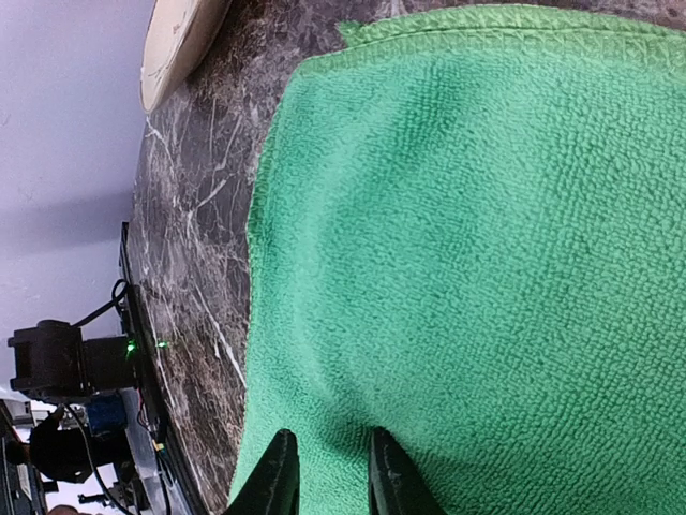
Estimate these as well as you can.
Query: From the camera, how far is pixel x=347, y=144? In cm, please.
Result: Around 8.4 centimetres.
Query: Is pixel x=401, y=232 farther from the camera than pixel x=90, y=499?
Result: no
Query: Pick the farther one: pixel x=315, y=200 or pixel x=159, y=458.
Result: I think pixel x=159, y=458.
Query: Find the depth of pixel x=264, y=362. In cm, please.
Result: Around 11.9 centimetres.
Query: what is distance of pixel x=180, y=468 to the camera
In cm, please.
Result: Close to 30.9 centimetres.
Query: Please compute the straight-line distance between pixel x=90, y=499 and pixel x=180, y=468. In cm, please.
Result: ~265.6 centimetres
